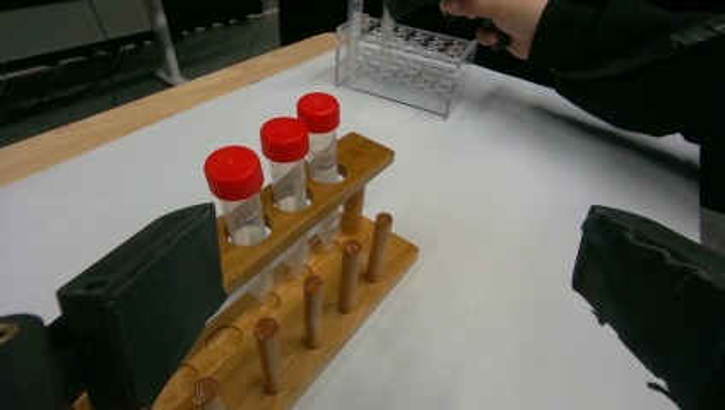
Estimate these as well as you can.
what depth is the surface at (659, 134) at 386 mm.
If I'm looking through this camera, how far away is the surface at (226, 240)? 172 mm.
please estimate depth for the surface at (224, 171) 137 mm.
